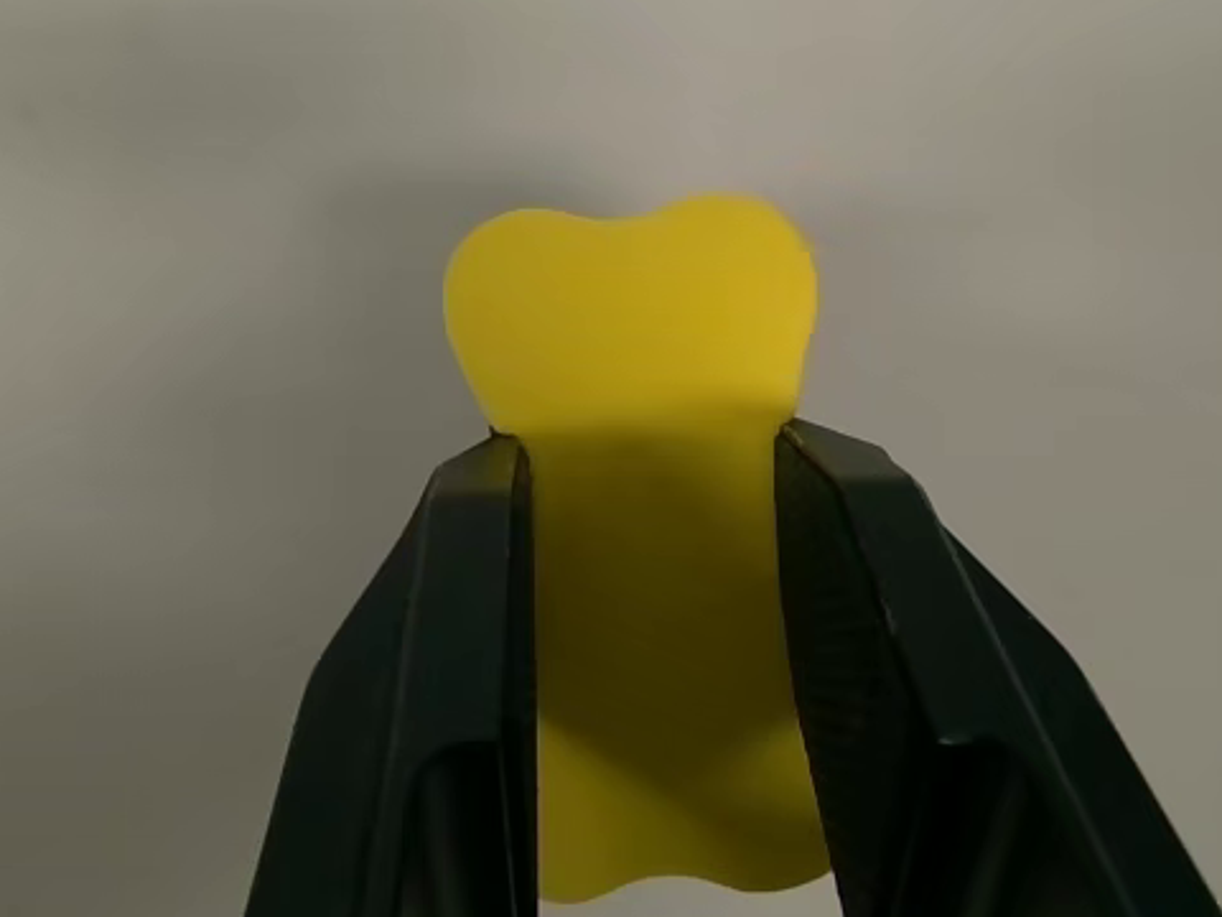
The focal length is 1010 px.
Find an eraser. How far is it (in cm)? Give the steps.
Pixel: (630, 347)
Edge pixels: (625, 217), (666, 875)
Size in pixels = sqrt((666 - 625)^2 + (875 - 217)^2) = 659 px
Real size: about 6.0 cm
Depth = focal length * real size / size in pixels = 1010 * 6.0 / 659 = 9.2 cm
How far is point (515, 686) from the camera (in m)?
0.066
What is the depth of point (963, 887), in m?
0.064
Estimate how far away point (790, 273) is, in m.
0.098
